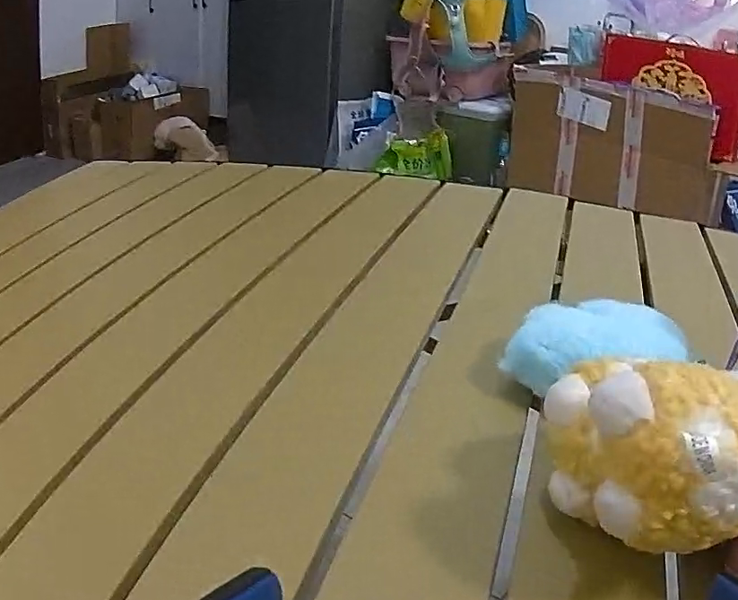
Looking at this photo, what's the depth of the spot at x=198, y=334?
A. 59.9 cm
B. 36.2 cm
B
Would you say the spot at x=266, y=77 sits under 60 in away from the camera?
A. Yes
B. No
B
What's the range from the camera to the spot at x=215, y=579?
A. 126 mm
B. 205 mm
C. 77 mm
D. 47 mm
B
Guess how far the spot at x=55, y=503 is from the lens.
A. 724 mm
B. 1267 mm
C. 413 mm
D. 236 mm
D
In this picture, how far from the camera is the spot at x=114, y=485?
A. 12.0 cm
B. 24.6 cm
B
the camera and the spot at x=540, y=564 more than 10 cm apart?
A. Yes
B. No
A
